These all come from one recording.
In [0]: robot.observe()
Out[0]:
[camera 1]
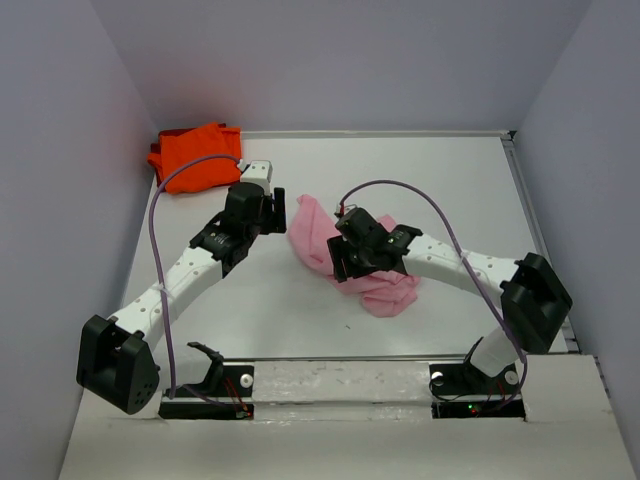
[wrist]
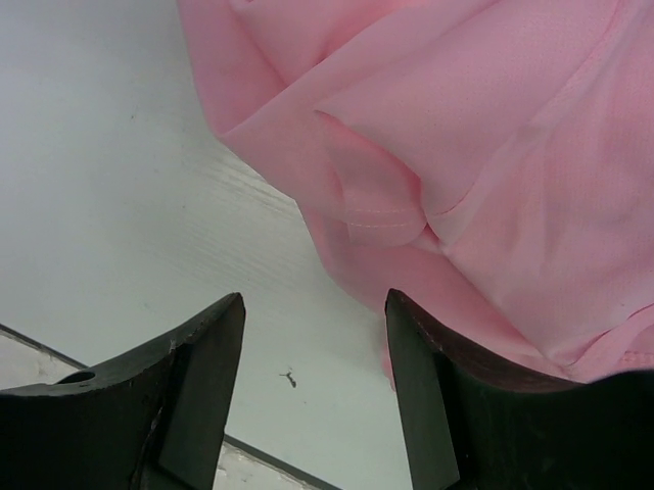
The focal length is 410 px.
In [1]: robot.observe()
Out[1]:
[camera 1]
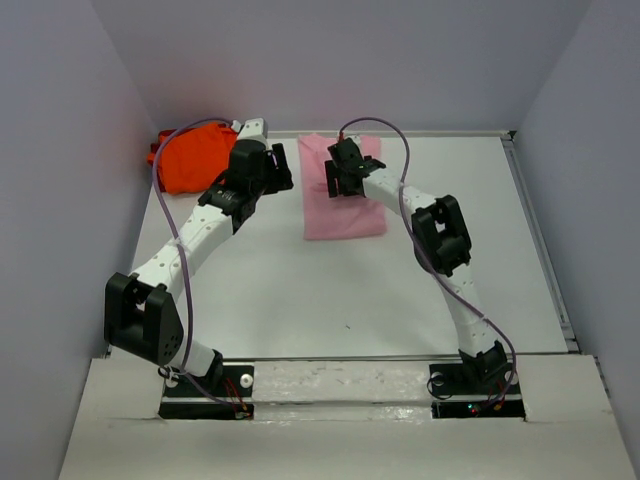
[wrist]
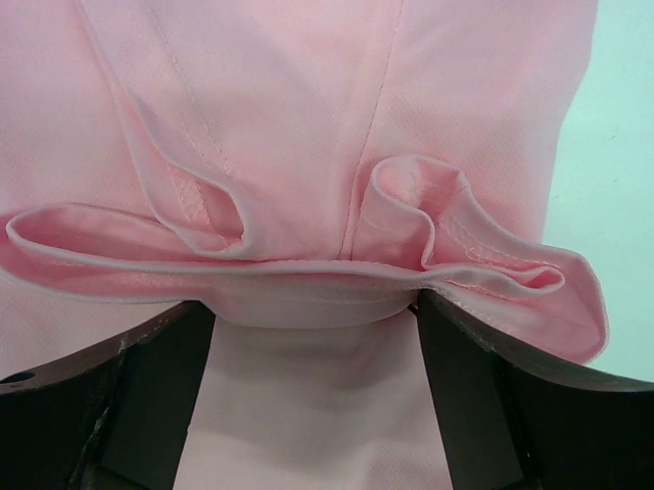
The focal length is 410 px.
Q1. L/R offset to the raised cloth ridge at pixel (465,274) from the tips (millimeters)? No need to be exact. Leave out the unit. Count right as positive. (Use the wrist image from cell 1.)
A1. +51

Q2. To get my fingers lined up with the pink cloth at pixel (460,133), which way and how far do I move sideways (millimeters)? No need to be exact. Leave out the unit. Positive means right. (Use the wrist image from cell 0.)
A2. +46

